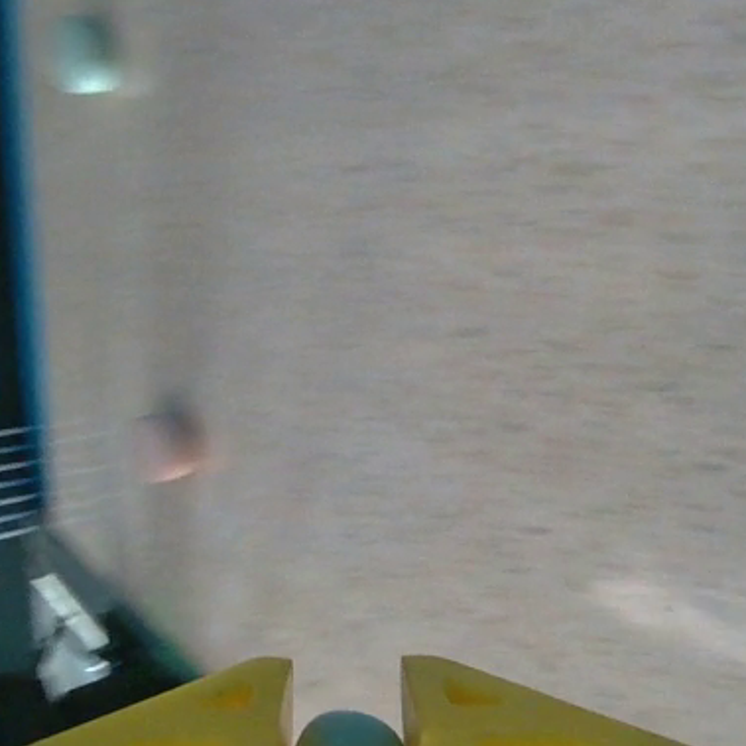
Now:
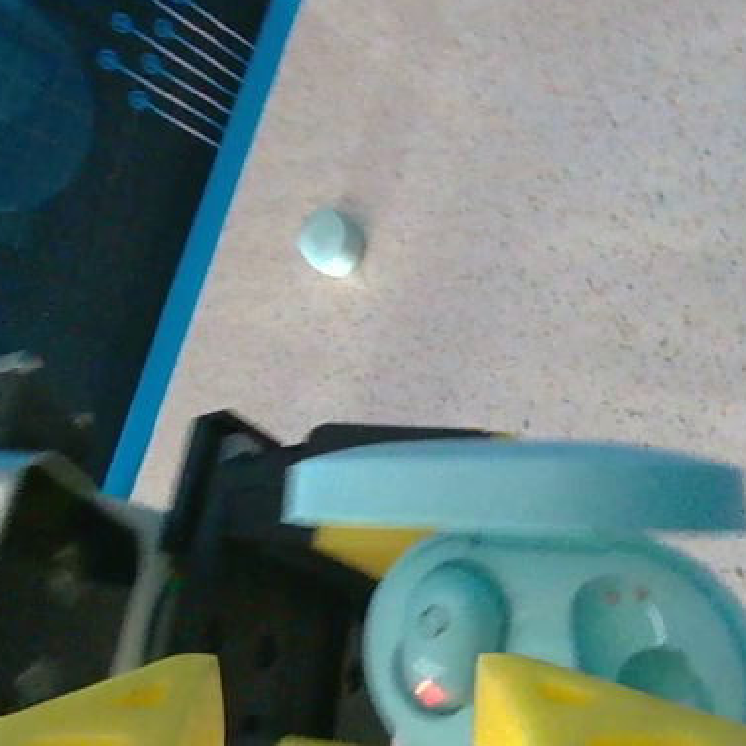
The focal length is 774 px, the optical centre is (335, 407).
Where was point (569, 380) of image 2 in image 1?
[307, 148]
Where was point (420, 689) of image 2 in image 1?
moved
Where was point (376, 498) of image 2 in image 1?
moved
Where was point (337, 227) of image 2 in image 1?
[79, 35]
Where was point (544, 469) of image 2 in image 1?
moved
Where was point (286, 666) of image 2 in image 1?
out of view
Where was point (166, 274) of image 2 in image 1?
[0, 138]
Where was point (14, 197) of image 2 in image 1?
out of view
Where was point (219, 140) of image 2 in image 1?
out of view
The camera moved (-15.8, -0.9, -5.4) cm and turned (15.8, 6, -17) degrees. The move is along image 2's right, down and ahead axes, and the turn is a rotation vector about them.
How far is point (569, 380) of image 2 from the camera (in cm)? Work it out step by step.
In image 1: (307, 148)
Lens distortion: small
With the camera's turn undone = (307, 148) rotated by (-15.8, -6, 17) degrees = (272, 358)
Shift in x = 272 - 569 = -297 px
Pixels from centre = 272 - 335 = -63 px
Depth = (focal length * move right - pixels from centre * move ahead) / shift = (774 * (-15.8) - (-63) * (-5.4)) / (-297) = (-12229.2 - 340.2) / (-297) = -12569.4 / (-297) = 42.3 cm
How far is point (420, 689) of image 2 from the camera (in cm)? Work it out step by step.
In image 1: it moved, so can't triangulate
Estimated depth ≈ 11.8 cm
